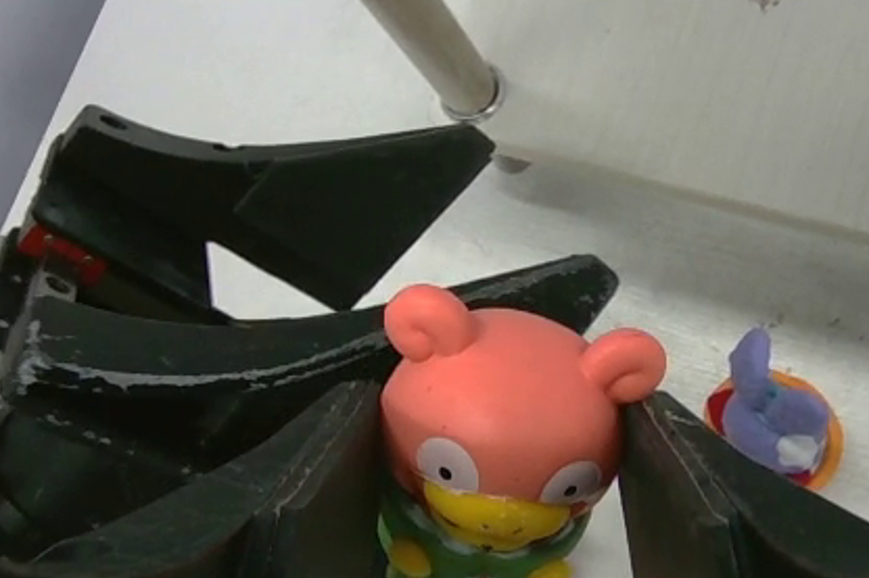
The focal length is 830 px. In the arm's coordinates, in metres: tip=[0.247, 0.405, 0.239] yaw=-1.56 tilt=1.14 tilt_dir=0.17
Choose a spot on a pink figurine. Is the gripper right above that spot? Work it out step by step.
Pink figurine: pixel (506, 405)
Where the gripper would land: (489, 370)
Offset right in the image ≈ 0.011 m
Offset up in the image ≈ -0.008 m
Image right, in the arm's axes = (cos(yaw), sin(yaw)) = (cos(-1.56), sin(-1.56)) = (0.011, -1.000)
Image up, in the arm's axes = (-sin(yaw), cos(yaw)) = (1.000, 0.011)
Move = offset right * image right + offset up * image up = 0.011 * (0.011, -1.000) + (-0.008) * (1.000, 0.011) = (-0.008, -0.011) m
Target = tip + move = (0.247, 0.405) + (-0.008, -0.011) = (0.239, 0.394) m
Length of the move = sqrt((-0.008)^2 + (-0.011)^2) = 0.014 m
Lined up (within 0.02 m)? 0.014 < 0.02, so yes
